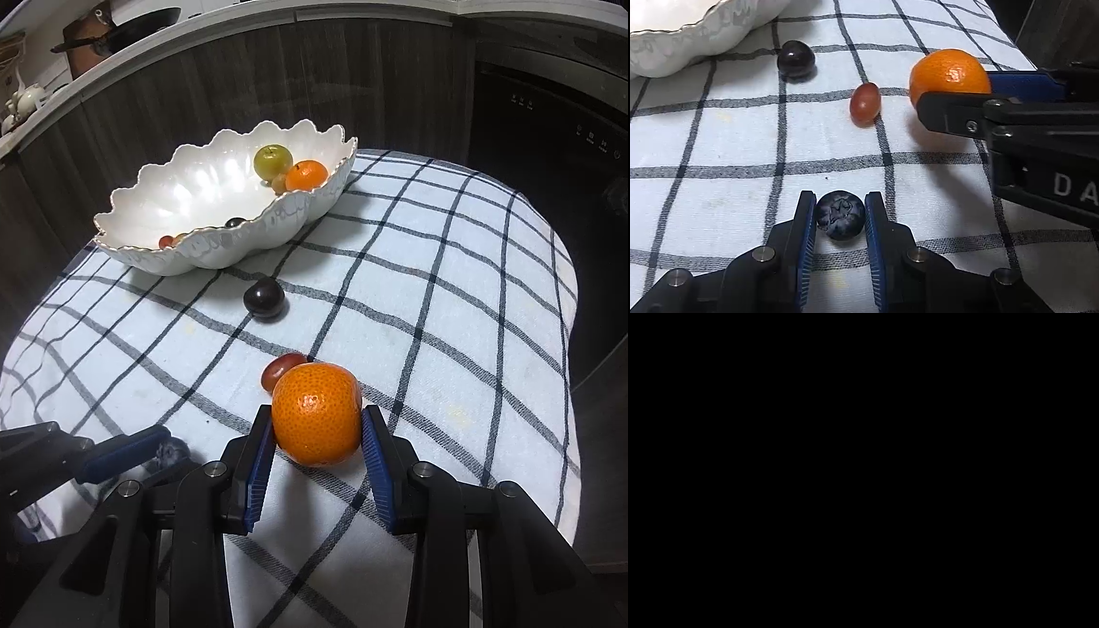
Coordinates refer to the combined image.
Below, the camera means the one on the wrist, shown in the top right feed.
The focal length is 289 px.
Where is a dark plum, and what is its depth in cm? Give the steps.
Location: (795, 60)
Edge pixels: (777, 59), (814, 59)
Span in the image = 814 - 777 = 37 px
Real span: about 2.6 cm
Distance = focal length * real span / span in the image = 289 * 2.6 / 37 = 20.3 cm
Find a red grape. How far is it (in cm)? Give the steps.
Location: (865, 104)
Edge pixels: (849, 103), (880, 106)
Span in the image = sqrt((880 - 849)^2 + (106 - 103)^2) = 31 px
Real span: about 1.9 cm
Distance = focal length * real span / span in the image = 289 * 1.9 / 31 = 17.7 cm
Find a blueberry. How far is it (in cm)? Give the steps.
Location: (840, 215)
Edge pixels: (838, 191), (843, 241)
Span in the image = sqrt((843 - 838)^2 + (241 - 191)^2) = 50 px
Real span: about 2.1 cm
Distance = focal length * real span / span in the image = 289 * 2.1 / 50 = 12.1 cm
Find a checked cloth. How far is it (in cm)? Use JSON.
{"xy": [656, 146], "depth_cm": 16.1}
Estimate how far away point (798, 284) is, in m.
0.07
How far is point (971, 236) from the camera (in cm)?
13.1
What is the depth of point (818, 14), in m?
0.26
